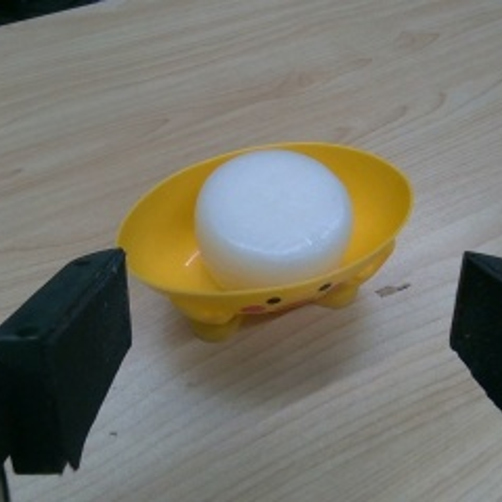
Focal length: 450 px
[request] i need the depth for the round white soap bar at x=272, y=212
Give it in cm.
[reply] 17.7 cm.
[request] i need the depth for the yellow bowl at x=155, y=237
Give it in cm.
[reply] 20.1 cm.
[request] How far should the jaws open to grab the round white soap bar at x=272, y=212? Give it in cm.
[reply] 6.2 cm.
